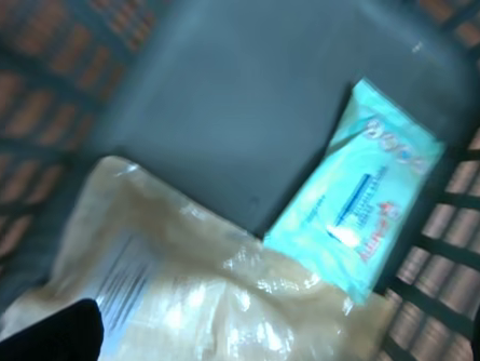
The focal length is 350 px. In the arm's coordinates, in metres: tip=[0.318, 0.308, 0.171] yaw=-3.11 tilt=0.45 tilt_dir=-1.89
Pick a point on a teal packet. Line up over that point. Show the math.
Teal packet: at (336, 230)
Going straight down, the gripper lands at: (247, 239)
Error right in the image: about 0.059 m
Error up in the image: about 0.006 m
Image right, in the arm's axes = (cos(yaw), sin(yaw)) = (cos(-3.11), sin(-3.11)) = (-1.000, -0.032)
Image up, in the arm's axes = (-sin(yaw), cos(yaw)) = (0.032, -1.000)
Move = error right * image right + error up * image up = 0.059 * (-1.000, -0.032) + 0.006 * (0.032, -1.000) = (-0.059, -0.008) m
New position = tip + move = (0.318, 0.308) + (-0.059, -0.008) = (0.259, 0.300) m
Length of the move = sqrt((-0.059)^2 + (-0.008)^2) = 0.060 m
Lined up before the move (within 0.02 m)? 0.060 >= 0.02, so no
